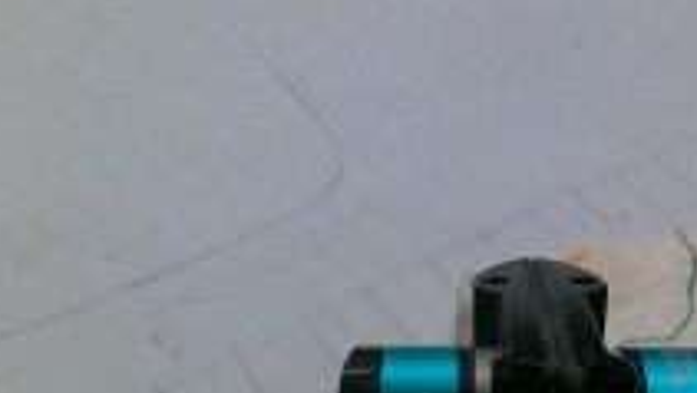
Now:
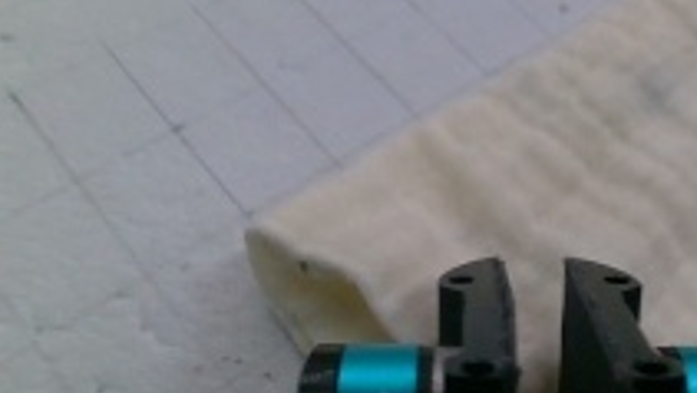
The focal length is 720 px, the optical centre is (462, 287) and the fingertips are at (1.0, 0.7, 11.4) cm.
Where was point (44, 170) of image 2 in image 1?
out of view
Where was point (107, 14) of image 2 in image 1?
[236, 320]
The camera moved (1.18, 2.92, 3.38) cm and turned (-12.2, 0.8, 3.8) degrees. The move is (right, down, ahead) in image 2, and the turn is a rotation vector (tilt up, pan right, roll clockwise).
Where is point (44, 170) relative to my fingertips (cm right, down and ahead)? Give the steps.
Same point in image 1: out of view, so can't triangulate
Estimated depth ≈ 12.7 cm
Right of the camera = (x − centre x) × depth ÷ focal length = (44 − 462) × 12.7 ÷ 720 = -7.4 cm
Down from the camera = (y − centre y) × depth ÷ focal length = (170 − 287) × 12.7 ÷ 720 = -2.1 cm
From the fingertips = (right, down, depth) − fingertips = (-7.4, -2.1, 12.7) − (1.0, 0.7, 11.4) = (-8.4, -2.8, 1.3) cm
Would the fingertips close on that exact spot? no
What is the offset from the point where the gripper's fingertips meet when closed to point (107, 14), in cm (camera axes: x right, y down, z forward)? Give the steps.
Same point in image 1: (236, 320)
Lens distortion: small
With the camera's turn undone = (236, 320) rotated by (12.2, -0.8, -3.8) degrees = (220, 181)
Shift in y = 181 − 14 = 167 px
Pixels from centre = 181 − 287 = -106 px
Depth = (focal length × move down − pixels from centre × move ahead) ÷ shift = (720 × 2.92 − (-106) × 3.38) ÷ 167 = (2102.4 − (-358.28)) ÷ 167 = 2460.68 ÷ 167 = 14.7 cm
Right of the camera = (x − centre x) × depth ÷ focal length = (107 − 462) × 14.7 ÷ 720 = -7.2 cm
Down from the camera = (y − centre y) × depth ÷ focal length = (14 − 287) × 14.7 ÷ 720 = -5.6 cm
From the fingertips = (right, down, depth) − fingertips = (-7.2, -5.6, 14.7) − (1.0, 0.7, 11.4) = (-8.2, -6.3, 3.3) cm
Would the fingertips close on that exact spot? no
